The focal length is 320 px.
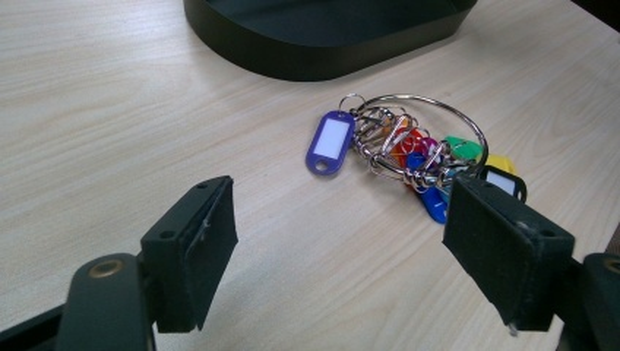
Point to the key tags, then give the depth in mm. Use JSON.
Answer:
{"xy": [408, 149], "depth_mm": 202}

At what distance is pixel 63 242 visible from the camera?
0.133m

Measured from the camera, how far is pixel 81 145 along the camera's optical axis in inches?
6.17

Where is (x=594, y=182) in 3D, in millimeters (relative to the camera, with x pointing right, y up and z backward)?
(222, -5, -246)

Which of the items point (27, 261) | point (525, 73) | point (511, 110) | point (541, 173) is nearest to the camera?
point (27, 261)

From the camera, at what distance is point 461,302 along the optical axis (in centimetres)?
16.3

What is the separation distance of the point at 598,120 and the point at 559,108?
0.044m

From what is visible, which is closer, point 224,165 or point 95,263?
point 95,263

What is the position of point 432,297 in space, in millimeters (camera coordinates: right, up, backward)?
(62, -62, -161)

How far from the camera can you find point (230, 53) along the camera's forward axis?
20.8 centimetres

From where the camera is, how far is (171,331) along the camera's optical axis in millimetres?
71

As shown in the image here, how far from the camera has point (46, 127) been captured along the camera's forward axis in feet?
0.514

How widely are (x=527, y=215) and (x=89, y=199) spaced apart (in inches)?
6.57

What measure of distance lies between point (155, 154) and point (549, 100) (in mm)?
339

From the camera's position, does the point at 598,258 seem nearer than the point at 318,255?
Yes

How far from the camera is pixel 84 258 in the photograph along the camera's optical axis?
0.431 ft

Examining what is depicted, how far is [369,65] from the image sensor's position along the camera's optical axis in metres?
0.249

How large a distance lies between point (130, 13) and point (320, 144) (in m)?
0.159
